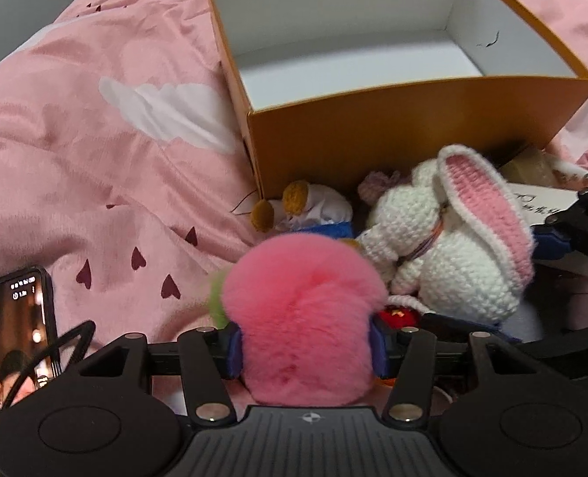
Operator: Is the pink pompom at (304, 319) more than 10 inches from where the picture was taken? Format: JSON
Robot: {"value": false}
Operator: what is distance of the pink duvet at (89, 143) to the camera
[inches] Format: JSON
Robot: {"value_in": 8.1}
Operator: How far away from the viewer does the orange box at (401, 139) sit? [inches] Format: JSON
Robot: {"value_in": 7.2}
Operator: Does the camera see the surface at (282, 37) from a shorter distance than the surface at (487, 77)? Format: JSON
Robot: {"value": false}
